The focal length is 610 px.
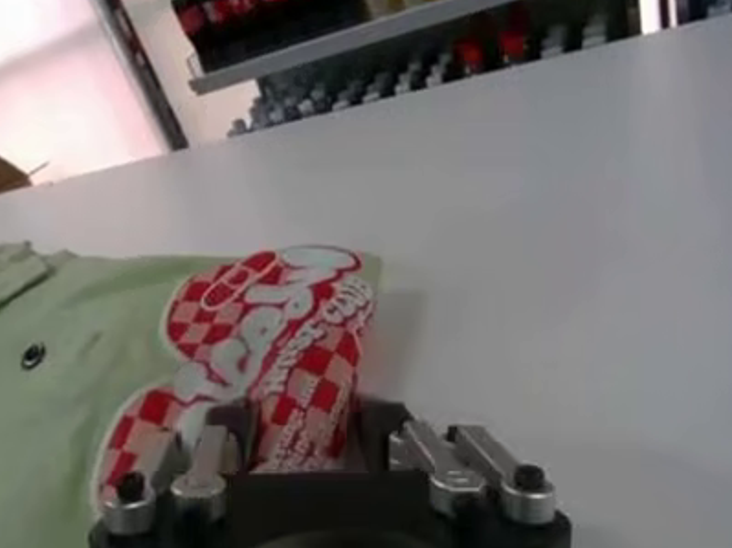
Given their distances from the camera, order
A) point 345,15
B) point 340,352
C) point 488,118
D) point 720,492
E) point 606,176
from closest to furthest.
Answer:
point 720,492, point 340,352, point 606,176, point 488,118, point 345,15

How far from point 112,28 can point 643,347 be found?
2.209 metres

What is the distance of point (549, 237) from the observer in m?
0.298

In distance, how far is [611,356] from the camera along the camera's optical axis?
8.97 inches

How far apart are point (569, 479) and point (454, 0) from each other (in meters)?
1.077

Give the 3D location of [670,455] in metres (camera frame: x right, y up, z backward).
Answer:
(0.089, -0.054, -0.190)

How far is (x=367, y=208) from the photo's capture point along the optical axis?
38.3 cm

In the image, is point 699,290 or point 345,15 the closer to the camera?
point 699,290

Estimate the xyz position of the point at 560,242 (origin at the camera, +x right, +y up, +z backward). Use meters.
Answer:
(0.088, 0.014, -0.293)

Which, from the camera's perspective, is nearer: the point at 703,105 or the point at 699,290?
the point at 699,290

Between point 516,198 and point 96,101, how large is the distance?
2.320 meters

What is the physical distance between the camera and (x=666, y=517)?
175mm

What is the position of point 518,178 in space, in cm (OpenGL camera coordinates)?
(8.3, 5.3, -35.3)

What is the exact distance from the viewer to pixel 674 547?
168mm

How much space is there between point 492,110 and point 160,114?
6.519 ft

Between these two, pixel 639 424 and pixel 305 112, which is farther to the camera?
pixel 305 112

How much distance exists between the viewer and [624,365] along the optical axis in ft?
0.732

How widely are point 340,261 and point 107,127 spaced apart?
2.363 m

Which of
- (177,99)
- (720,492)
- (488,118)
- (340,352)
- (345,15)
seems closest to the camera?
(720,492)

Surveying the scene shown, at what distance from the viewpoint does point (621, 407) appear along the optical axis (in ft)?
0.686

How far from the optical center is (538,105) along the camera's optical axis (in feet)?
1.381

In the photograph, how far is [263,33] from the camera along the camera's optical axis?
1.289m

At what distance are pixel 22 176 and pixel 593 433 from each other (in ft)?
9.203
